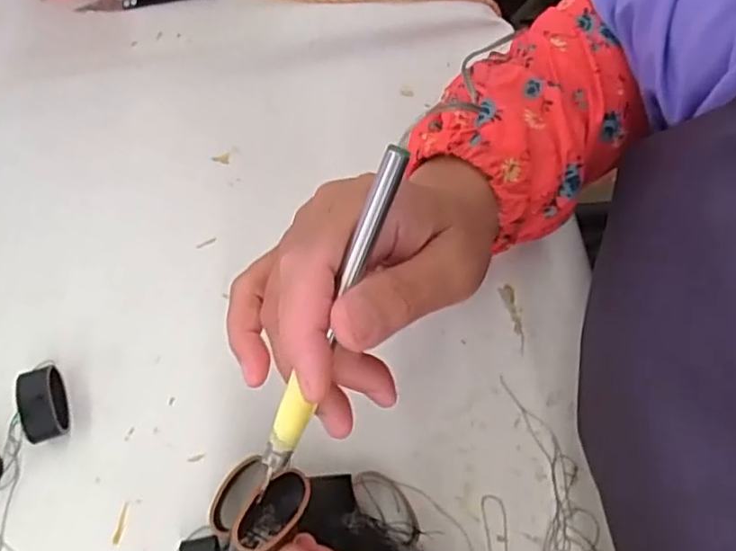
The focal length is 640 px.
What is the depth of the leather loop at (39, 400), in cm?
34.2
